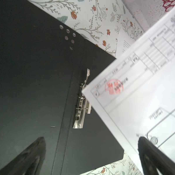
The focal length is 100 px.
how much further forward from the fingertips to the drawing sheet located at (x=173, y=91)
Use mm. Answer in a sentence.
That'd be 43mm.
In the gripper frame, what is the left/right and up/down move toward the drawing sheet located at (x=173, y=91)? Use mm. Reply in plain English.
101mm right and 29mm up to line up with the drawing sheet located at (x=173, y=91).
